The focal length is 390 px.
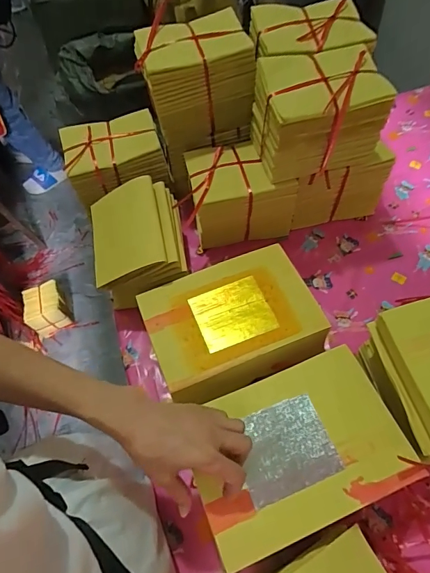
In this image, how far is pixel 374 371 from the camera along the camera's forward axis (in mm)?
527

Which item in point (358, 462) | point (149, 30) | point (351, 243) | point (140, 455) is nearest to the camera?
point (140, 455)

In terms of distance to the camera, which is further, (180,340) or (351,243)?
(351,243)

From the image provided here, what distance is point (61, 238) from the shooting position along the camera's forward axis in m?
1.674

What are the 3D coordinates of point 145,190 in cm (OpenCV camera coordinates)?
(-11.0, -15.1, 62.1)

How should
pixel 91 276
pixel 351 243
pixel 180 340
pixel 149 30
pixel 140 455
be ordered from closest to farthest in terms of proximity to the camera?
pixel 140 455
pixel 180 340
pixel 149 30
pixel 351 243
pixel 91 276

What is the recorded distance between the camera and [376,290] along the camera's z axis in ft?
2.123

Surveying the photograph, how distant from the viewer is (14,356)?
14.19 inches

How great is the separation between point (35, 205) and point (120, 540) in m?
1.672

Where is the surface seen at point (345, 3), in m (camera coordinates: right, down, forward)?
(0.198, -0.429, 0.597)

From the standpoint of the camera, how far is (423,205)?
730 mm

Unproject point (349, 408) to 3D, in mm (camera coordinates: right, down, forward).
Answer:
(157, 142, 459)

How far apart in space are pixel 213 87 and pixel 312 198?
232 millimetres

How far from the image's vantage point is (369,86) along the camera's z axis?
50.1 centimetres

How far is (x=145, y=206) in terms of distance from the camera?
631mm

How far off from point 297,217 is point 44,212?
141.8 cm

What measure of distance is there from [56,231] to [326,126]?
4.698 ft

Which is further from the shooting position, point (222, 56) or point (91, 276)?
point (91, 276)

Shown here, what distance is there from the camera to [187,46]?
56.6cm

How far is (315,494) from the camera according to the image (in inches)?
16.27

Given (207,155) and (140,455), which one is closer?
(140,455)

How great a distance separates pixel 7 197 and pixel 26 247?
0.361m

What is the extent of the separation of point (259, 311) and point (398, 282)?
0.265m
